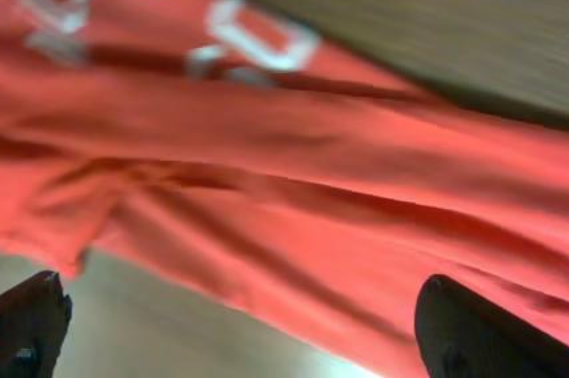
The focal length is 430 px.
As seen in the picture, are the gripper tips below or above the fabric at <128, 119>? Below
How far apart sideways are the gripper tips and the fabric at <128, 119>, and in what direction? 3 in to the left
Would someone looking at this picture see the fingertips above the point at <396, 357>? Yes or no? Yes
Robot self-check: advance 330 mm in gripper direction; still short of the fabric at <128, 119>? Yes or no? No
